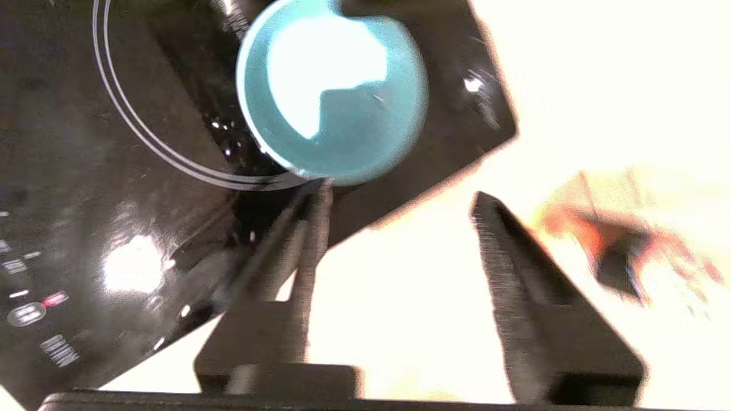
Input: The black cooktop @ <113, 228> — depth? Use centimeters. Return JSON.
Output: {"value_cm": 27.6}
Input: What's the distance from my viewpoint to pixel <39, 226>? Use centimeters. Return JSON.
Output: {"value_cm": 26.5}
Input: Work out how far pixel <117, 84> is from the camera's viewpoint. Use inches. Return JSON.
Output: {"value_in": 10.2}
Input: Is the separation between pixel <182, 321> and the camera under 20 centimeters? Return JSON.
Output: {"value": false}
